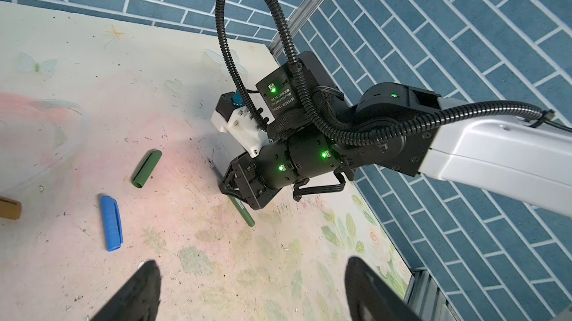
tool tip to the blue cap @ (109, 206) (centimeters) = 25.6
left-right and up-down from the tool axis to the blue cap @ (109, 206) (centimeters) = 16.3 to the left and 11.7 down
